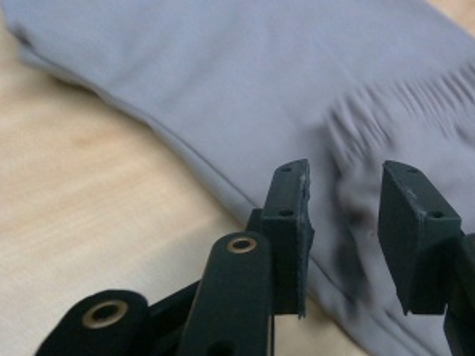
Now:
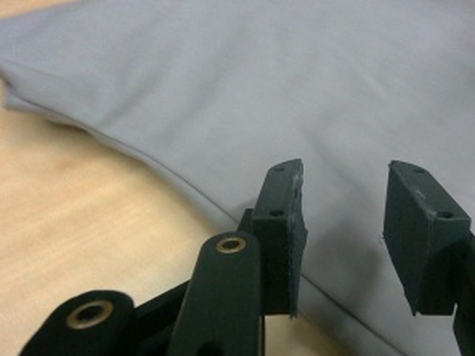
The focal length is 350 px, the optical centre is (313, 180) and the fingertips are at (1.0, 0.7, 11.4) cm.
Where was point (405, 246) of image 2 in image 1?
[397, 244]
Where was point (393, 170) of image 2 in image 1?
[387, 170]
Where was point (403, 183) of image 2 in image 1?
[396, 183]
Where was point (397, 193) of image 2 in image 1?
[389, 192]
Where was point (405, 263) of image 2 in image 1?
[397, 262]
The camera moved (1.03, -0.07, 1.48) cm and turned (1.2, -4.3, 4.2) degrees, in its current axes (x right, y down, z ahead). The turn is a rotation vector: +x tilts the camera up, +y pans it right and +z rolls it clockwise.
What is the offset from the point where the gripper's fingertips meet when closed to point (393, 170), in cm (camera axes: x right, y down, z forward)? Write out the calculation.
Same point in image 1: (387, 170)
Lens distortion: small
Without the rotation = (387, 170) rotated by (-1.2, 4.3, -4.2) degrees = (414, 171)
Shift in x = 414 - 393 = 21 px
Pixels from centre = 414 - 313 = 101 px
Depth = (focal length · move right - pixels from centre · move ahead) / shift = (350 · 1.03 - 101 · 1.48) / 21 = (360.5 - 149.48) / 21 = 211.02 / 21 = 10.0 cm
Right of the camera = (x - centre x) · depth / focal length = (393 - 313) · 10.0 / 350 = 2.3 cm
Down from the camera = (y - centre y) · depth / focal length = (170 - 180) · 10.0 / 350 = -0.3 cm
From the fingertips = (right, down, depth) - fingertips = (2.3, -0.3, 10.0) - (1.0, 0.7, 11.4) = (1.3, -1.0, -1.4) cm
Would closing now pinch that exact spot? maybe
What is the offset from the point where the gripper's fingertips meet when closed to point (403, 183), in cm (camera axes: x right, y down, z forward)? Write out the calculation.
Same point in image 1: (396, 183)
Lens distortion: small
Without the rotation = (396, 183) rotated by (-1.2, 4.3, -4.2) degrees = (425, 183)
Shift in x = 425 - 403 = 22 px
Pixels from centre = 425 - 313 = 112 px
Depth = (focal length · move right - pixels from centre · move ahead) / shift = (350 · 1.03 - 112 · 1.48) / 22 = (360.5 - 165.76) / 22 = 194.74 / 22 = 8.9 cm
Right of the camera = (x - centre x) · depth / focal length = (403 - 313) · 8.9 / 350 = 2.3 cm
Down from the camera = (y - centre y) · depth / focal length = (183 - 180) · 8.9 / 350 = 0.1 cm
From the fingertips = (right, down, depth) - fingertips = (2.3, 0.1, 8.9) - (1.0, 0.7, 11.4) = (1.3, -0.6, -2.5) cm
Would closing now pinch that exact spot? maybe
